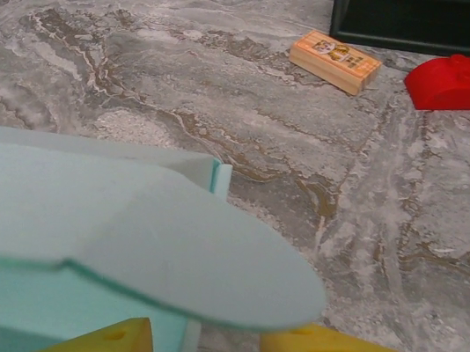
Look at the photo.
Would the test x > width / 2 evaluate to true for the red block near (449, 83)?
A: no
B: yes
B
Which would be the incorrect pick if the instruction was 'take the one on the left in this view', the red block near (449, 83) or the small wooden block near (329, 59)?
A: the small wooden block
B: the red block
B
